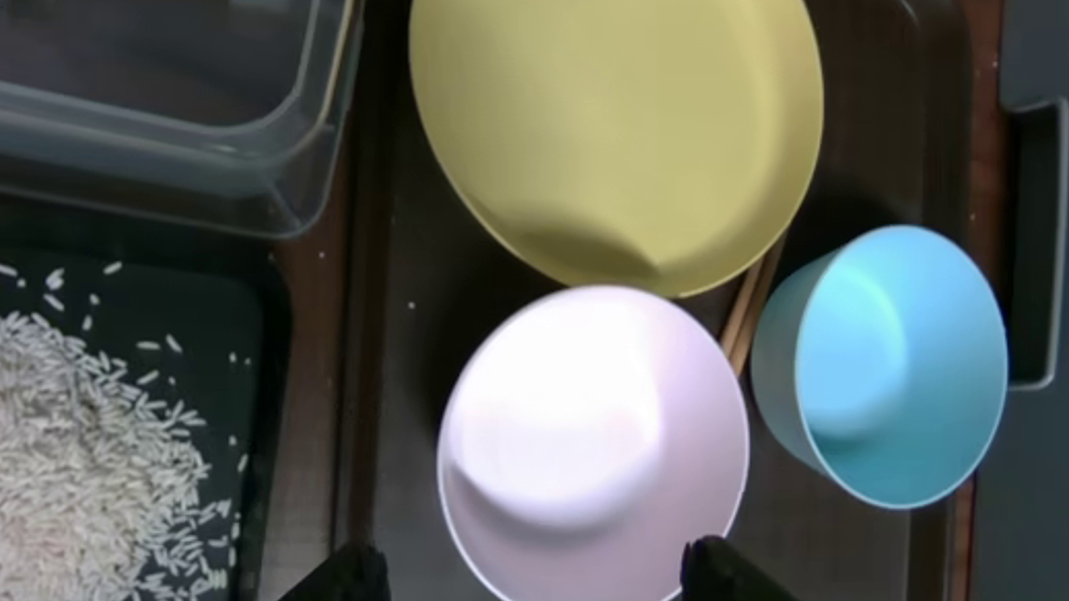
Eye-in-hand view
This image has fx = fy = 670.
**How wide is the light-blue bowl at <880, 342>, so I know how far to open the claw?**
4.5in

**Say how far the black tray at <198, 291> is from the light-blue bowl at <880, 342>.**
12.1in

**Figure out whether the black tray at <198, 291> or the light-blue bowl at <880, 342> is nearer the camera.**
the black tray

